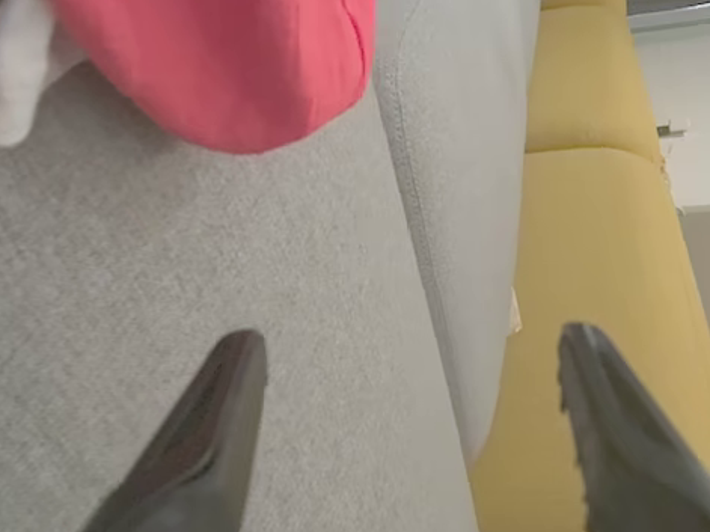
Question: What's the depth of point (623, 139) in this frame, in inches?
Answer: 69 inches.

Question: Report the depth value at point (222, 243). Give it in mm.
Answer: 216 millimetres.

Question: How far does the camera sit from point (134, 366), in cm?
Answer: 18 centimetres.

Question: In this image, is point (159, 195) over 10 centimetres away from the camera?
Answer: Yes.

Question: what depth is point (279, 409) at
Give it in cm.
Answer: 24 centimetres.

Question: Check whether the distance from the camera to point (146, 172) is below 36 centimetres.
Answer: Yes.

